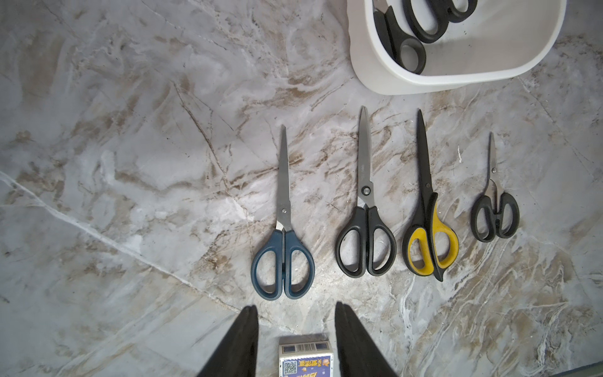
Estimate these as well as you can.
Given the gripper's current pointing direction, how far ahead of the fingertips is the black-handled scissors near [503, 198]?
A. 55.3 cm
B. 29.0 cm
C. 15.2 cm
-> C. 15.2 cm
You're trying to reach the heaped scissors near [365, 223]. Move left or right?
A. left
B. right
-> B. right
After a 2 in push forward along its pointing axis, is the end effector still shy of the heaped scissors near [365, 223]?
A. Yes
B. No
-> A. Yes
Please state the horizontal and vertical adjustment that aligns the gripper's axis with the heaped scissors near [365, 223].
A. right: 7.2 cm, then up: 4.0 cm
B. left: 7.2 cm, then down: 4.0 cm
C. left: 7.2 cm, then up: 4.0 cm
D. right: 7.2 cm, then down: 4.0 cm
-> D. right: 7.2 cm, then down: 4.0 cm
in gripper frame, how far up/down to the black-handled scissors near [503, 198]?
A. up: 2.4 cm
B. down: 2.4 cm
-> B. down: 2.4 cm
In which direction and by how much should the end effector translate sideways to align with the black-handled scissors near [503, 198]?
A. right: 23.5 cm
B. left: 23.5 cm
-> A. right: 23.5 cm
